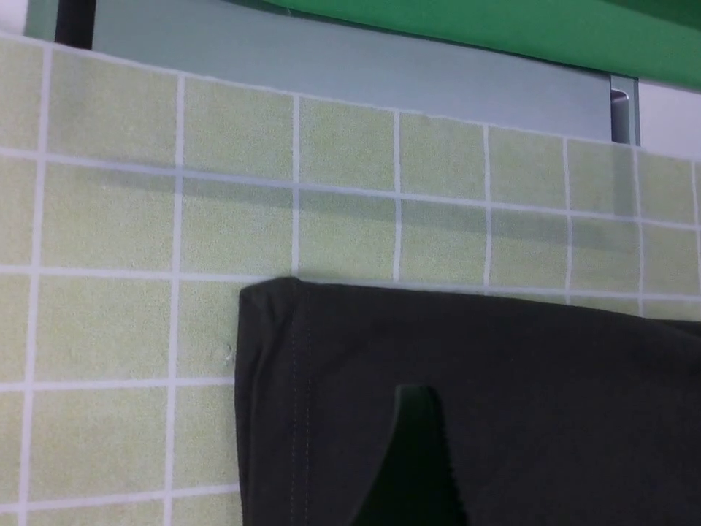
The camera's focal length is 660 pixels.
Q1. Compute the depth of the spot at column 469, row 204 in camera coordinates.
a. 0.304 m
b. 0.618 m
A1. a. 0.304 m

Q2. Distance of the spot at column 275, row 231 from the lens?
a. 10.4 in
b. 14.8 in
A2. a. 10.4 in

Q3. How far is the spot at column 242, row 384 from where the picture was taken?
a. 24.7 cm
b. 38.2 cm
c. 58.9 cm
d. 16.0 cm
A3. a. 24.7 cm

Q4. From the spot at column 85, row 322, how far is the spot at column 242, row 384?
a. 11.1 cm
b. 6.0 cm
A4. b. 6.0 cm

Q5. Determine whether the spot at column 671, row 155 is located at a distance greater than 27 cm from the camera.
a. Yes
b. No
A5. a. Yes

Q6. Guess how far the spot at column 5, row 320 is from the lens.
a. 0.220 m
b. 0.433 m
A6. a. 0.220 m

